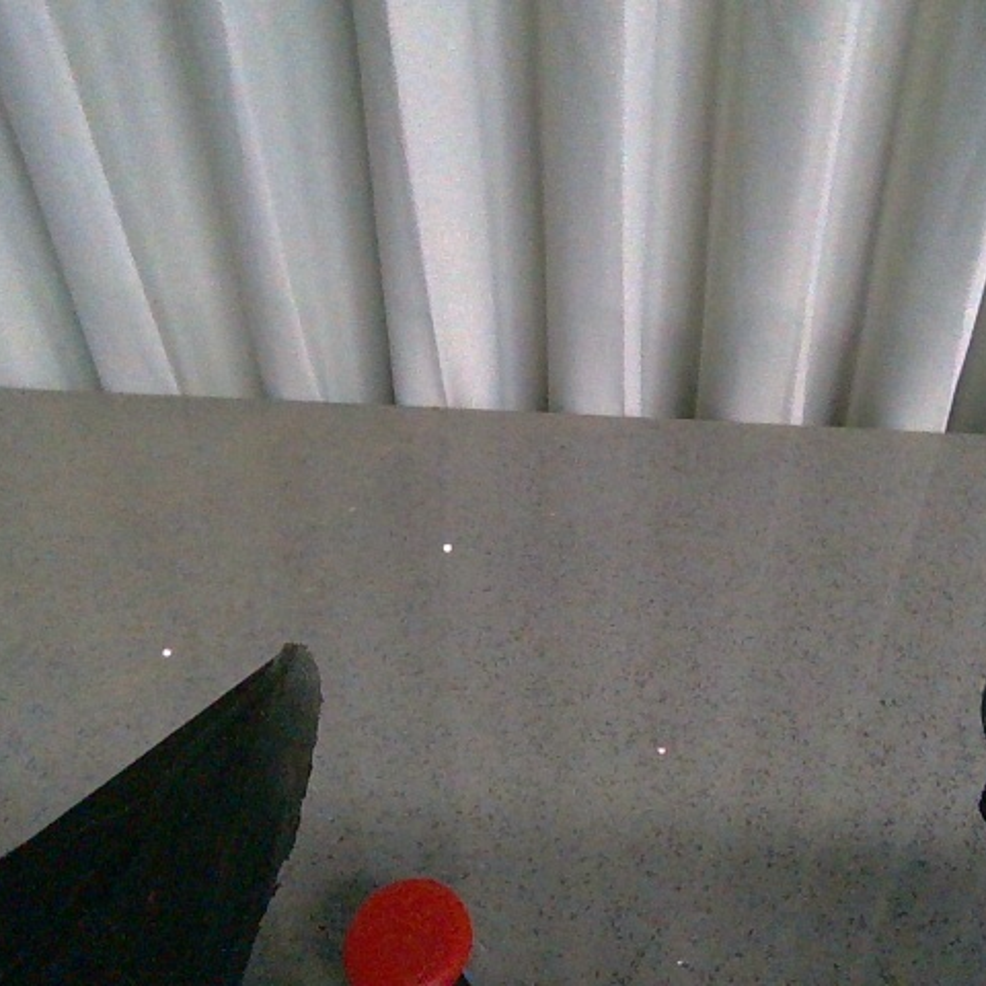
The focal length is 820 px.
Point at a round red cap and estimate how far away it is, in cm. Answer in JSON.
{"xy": [409, 935], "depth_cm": 24.6}
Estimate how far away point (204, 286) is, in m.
0.686
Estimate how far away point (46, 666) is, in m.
0.445
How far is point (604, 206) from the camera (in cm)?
59.6
